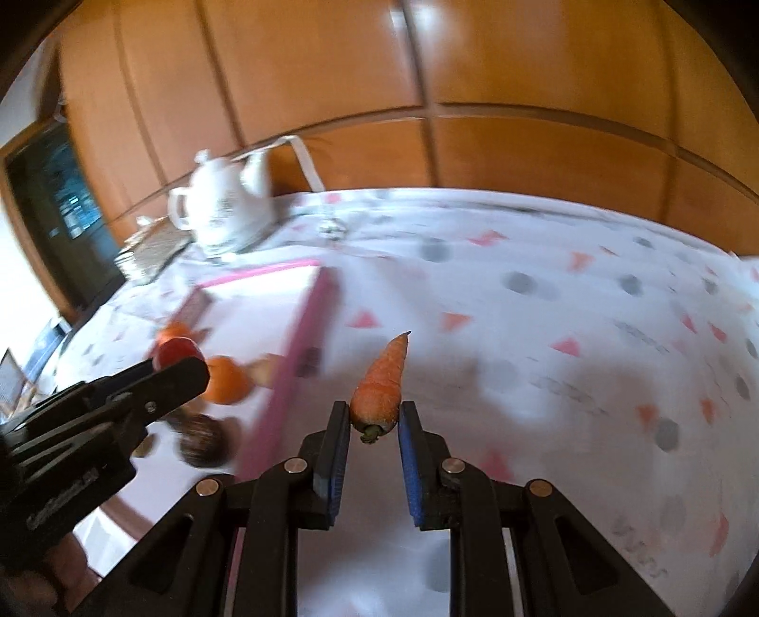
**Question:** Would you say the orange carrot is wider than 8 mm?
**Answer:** Yes

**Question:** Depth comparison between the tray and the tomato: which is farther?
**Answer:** The tray

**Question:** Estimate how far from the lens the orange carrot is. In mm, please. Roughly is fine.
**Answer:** 120 mm

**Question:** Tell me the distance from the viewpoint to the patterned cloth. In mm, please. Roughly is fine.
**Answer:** 226 mm

